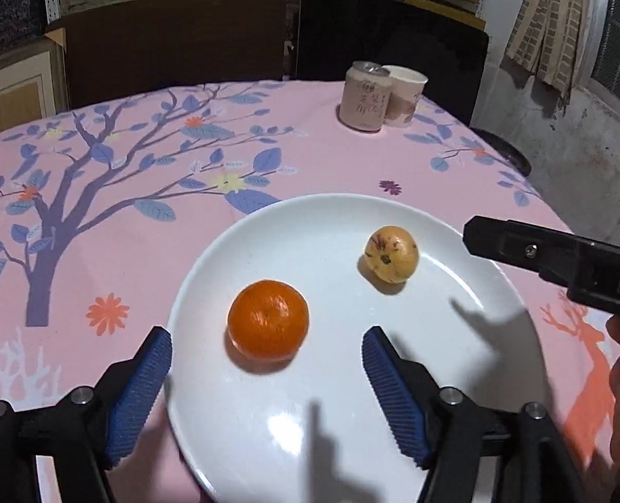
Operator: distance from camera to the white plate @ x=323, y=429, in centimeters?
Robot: 16.4 centimeters
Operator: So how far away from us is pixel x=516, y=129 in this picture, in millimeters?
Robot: 1302 millimeters
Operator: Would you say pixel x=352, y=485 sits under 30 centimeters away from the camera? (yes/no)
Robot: yes
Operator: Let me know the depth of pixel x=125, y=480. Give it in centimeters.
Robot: 12.1 centimeters
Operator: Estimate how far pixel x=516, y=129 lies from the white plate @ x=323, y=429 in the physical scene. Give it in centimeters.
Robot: 171.6 centimeters
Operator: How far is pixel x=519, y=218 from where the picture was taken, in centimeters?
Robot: 34.6 centimeters
